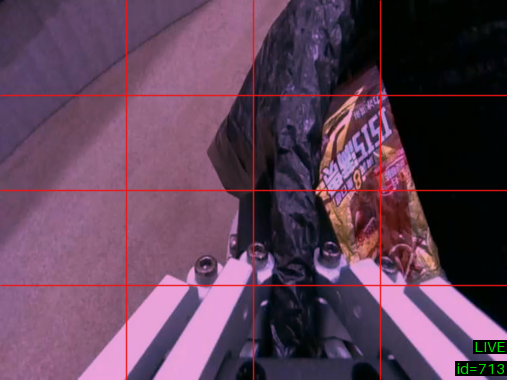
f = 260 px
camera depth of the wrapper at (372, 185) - 0.170 m.
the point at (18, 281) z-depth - 0.375 m.
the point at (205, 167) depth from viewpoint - 0.477 m.
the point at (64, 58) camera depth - 0.467 m.
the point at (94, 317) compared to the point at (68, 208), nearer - The point at (94, 317).
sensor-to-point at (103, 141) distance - 0.483 m.
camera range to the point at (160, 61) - 0.579 m.
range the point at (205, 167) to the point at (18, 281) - 0.310 m.
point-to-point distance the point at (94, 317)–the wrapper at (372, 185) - 0.390 m.
